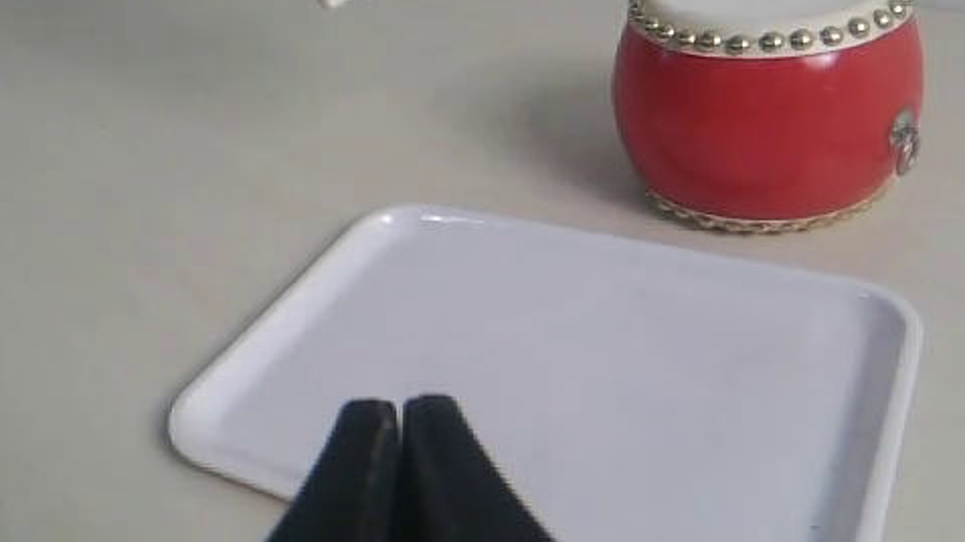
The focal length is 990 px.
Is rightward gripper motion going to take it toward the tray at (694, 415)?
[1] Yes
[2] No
1
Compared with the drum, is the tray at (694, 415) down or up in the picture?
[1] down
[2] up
1
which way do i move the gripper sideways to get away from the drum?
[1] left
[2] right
1
